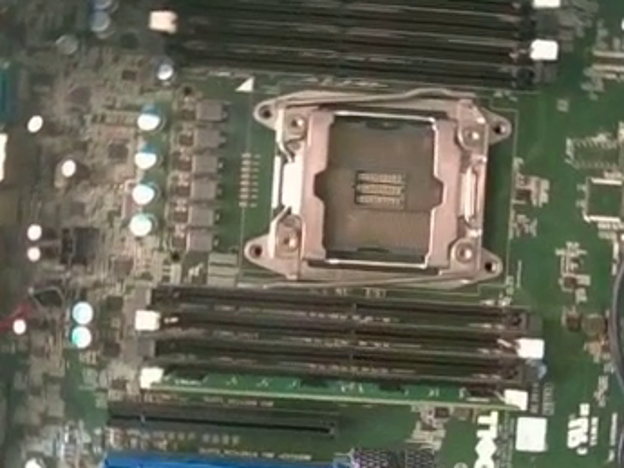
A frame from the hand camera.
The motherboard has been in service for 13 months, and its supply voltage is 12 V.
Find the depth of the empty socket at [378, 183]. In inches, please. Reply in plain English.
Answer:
11.2 inches from the camera.
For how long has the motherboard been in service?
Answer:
13 months
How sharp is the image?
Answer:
The image is somewhat blurry, with fine details appearing soft.
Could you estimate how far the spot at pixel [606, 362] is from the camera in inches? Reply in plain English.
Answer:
About 11.2 inches from the camera.
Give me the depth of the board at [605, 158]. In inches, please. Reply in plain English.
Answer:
Somewhere near 11.2 inches.
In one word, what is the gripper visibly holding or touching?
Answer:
Nothing
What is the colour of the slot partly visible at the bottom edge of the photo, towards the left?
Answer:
The slot at the bottom edge is blue.
